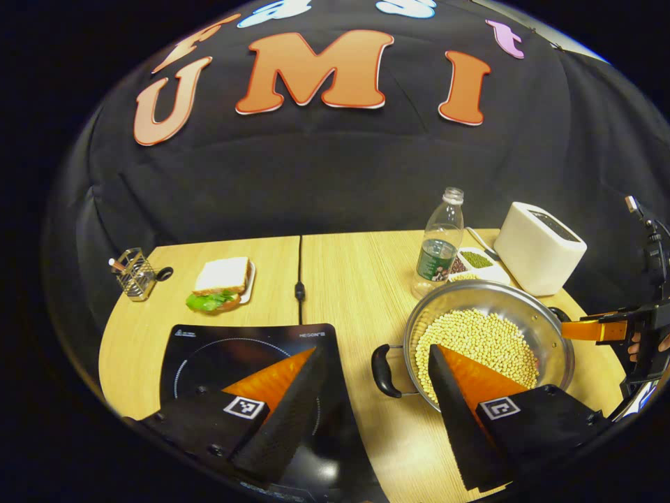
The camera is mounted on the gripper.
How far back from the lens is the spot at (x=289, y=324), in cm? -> 36.5
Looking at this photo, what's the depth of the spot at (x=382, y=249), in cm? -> 56.0
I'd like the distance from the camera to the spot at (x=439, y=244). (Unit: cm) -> 32.3
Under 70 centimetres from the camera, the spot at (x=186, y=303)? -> Yes
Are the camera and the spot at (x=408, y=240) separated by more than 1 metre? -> No
